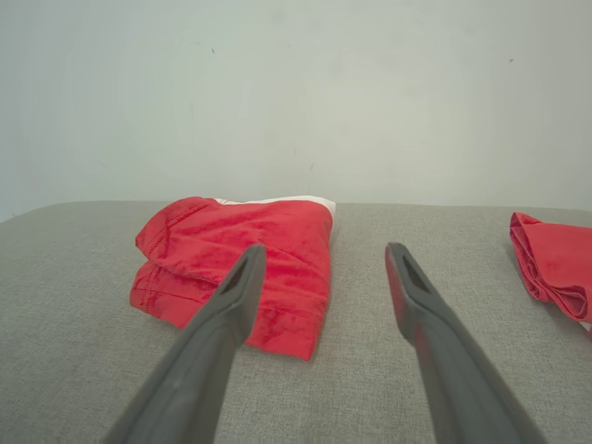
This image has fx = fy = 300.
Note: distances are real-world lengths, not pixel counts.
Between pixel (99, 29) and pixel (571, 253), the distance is 904mm.
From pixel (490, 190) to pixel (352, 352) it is 525mm.
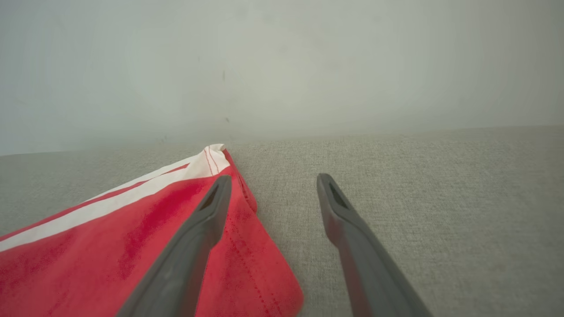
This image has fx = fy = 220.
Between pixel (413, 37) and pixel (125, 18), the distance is 406mm.
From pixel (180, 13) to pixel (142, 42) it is 90mm.
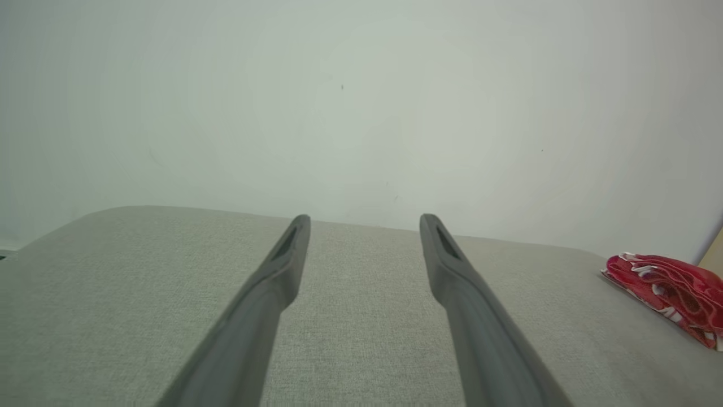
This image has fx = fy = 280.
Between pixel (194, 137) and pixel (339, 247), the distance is 459mm.
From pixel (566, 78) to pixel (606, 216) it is 462mm.
